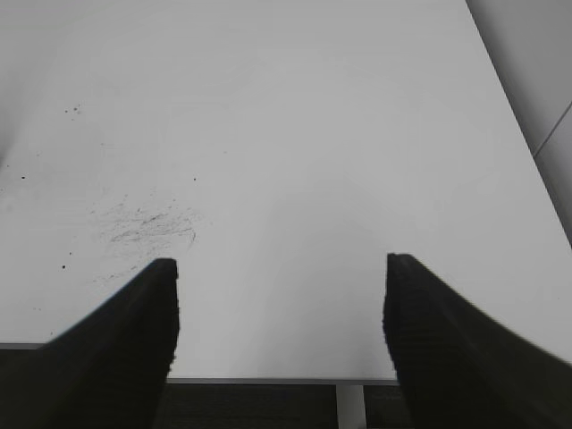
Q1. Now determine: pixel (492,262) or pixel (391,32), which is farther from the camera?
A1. pixel (391,32)

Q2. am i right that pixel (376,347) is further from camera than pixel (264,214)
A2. no

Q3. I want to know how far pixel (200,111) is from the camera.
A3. 19.6 inches

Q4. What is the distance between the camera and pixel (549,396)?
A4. 2.4 inches

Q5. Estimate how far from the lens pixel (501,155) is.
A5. 18.4 inches

